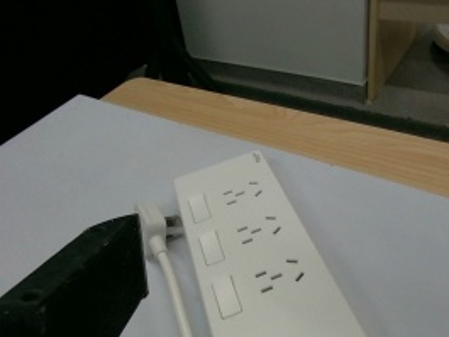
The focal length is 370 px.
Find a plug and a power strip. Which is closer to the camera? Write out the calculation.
Plug: pixel (151, 219), depth ≈ 28.8 cm
Power strip: pixel (258, 271), depth ≈ 25.3 cm
Comparison: 25.3 < 28.8
Answer: power strip
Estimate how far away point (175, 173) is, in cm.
37.8
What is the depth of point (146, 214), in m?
0.292
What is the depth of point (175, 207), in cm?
34.4
